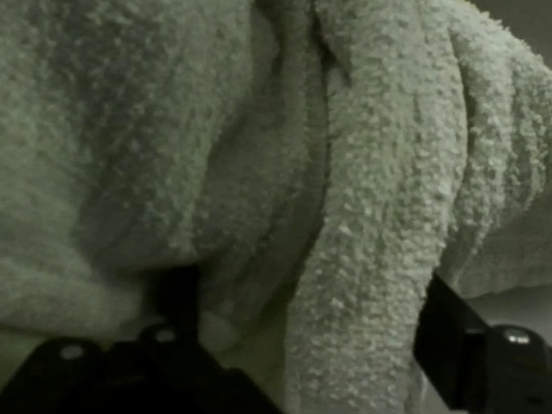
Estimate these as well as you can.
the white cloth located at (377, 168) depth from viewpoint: 129 millimeters
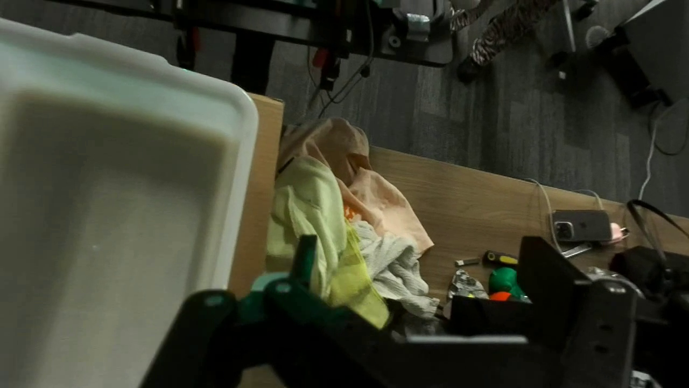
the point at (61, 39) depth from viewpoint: 350 millimeters
